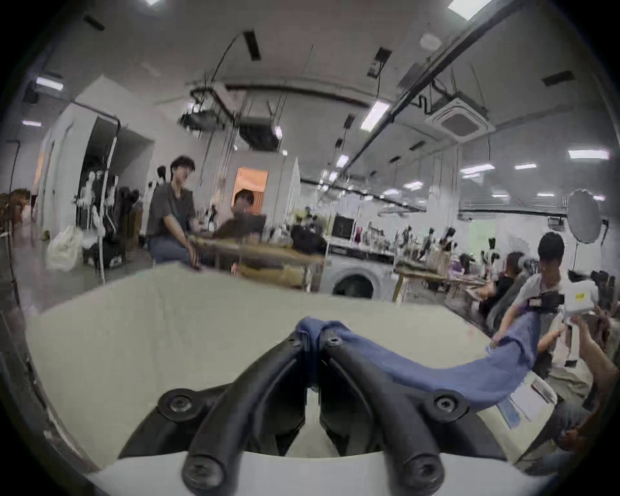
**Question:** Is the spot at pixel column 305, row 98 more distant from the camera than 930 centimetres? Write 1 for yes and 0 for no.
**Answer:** 0

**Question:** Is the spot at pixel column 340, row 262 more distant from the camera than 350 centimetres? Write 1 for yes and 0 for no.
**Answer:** 0

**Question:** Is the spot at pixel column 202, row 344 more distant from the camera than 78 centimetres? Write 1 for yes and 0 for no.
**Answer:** 0

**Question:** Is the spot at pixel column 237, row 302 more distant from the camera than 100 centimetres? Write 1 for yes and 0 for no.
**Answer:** 0

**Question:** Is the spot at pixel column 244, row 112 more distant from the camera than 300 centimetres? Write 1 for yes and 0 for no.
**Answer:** 1

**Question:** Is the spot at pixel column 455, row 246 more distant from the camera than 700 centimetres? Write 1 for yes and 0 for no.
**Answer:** 0

